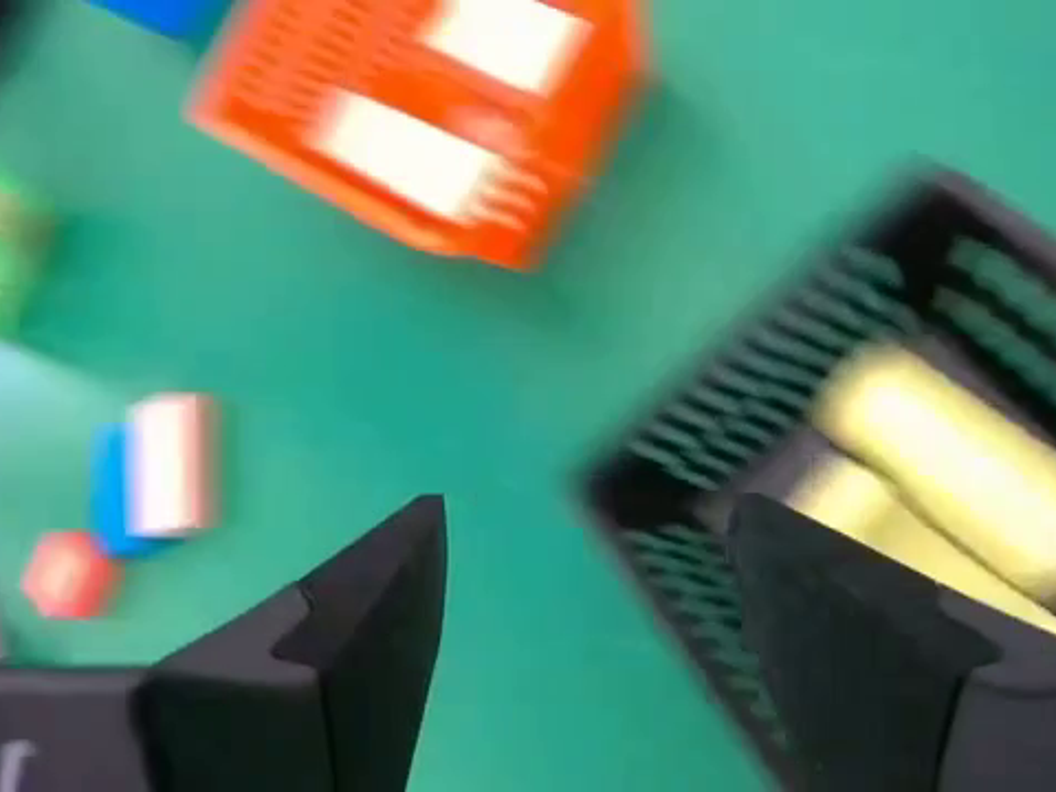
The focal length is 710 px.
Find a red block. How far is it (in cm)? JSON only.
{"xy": [69, 575], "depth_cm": 32.5}
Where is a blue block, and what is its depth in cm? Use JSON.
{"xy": [124, 546], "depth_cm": 31.6}
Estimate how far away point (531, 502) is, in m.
0.238
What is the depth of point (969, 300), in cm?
16.5
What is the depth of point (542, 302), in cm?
25.2
